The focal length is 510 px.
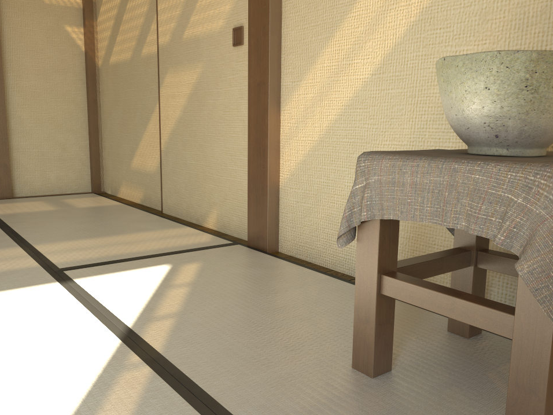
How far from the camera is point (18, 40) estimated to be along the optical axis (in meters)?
4.44

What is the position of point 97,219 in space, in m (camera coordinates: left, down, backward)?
(1.24, 0.08, -3.55)

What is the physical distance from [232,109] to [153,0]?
1.37 m

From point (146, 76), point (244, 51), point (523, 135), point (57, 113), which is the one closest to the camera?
point (523, 135)

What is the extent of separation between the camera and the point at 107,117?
187 inches

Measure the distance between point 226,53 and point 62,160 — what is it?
8.25 ft

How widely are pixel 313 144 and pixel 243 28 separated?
2.83 feet

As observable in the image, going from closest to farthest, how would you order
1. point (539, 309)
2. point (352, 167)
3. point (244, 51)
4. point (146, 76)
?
point (539, 309) → point (352, 167) → point (244, 51) → point (146, 76)

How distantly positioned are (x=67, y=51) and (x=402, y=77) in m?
3.72

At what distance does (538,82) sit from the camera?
1.07 metres

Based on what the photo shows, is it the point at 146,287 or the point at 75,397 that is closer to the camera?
the point at 75,397

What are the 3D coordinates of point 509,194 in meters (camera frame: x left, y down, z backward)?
(-0.45, -0.02, -0.99)

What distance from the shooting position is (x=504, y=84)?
1.09 m

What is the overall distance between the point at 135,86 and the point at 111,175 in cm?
100

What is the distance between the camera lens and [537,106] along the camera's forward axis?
1.09 metres

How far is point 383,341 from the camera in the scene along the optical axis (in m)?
1.35

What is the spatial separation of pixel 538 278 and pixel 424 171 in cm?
33

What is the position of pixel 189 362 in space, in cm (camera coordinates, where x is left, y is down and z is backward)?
(24, 43, -143)

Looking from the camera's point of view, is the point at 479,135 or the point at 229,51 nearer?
the point at 479,135

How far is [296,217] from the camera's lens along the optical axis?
8.51 ft

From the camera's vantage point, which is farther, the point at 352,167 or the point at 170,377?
the point at 352,167

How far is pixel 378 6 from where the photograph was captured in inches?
81.0

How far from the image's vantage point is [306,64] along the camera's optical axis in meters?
2.43
